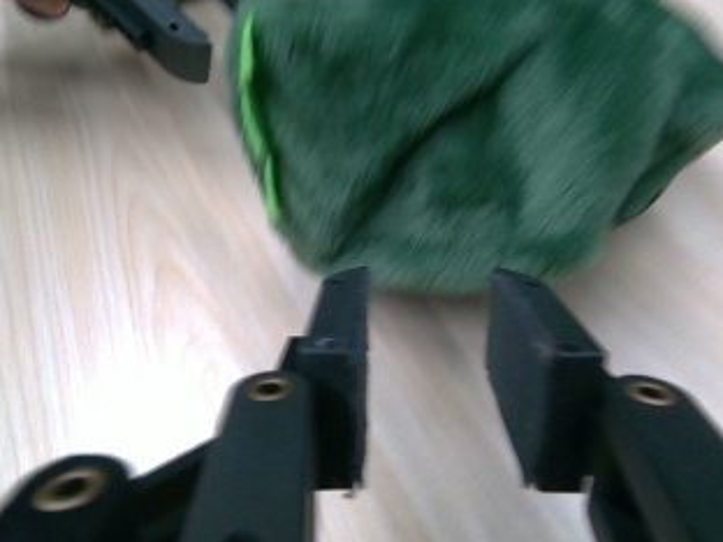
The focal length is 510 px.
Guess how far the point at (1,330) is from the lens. 19.0 centimeters
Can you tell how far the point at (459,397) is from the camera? 15.2 centimeters
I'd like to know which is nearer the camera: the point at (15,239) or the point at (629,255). the point at (629,255)
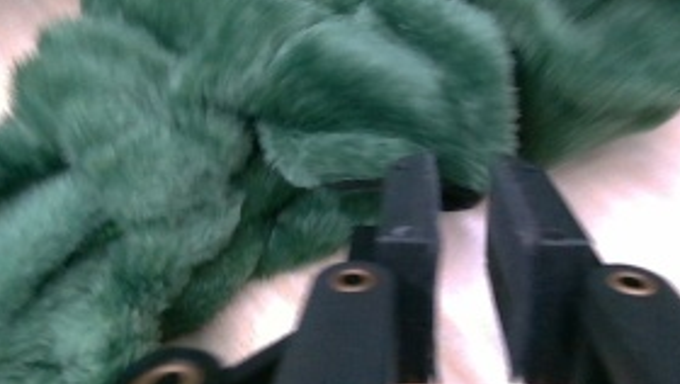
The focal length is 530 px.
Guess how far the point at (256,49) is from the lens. 11.6 centimeters
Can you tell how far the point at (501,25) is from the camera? 11.2 centimeters
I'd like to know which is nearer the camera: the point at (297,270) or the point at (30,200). the point at (30,200)
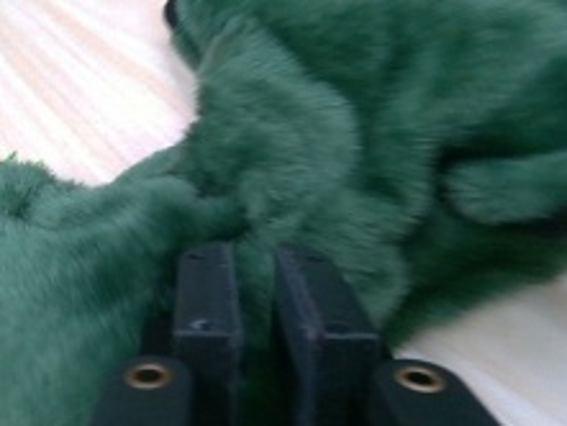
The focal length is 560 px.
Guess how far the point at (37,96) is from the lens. 18.6 centimeters
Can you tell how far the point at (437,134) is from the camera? 12.0 centimeters
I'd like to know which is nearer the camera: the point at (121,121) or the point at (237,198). the point at (237,198)
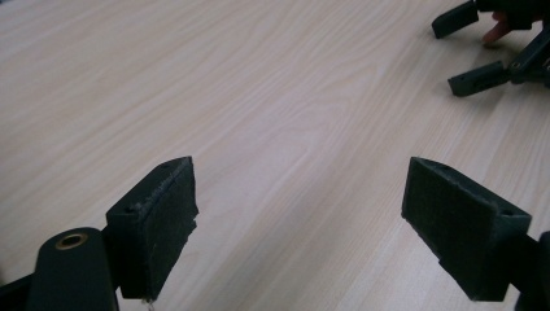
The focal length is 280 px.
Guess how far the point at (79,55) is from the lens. 27.6 centimeters
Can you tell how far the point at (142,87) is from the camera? 25.7 centimeters
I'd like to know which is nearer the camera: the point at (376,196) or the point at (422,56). the point at (376,196)
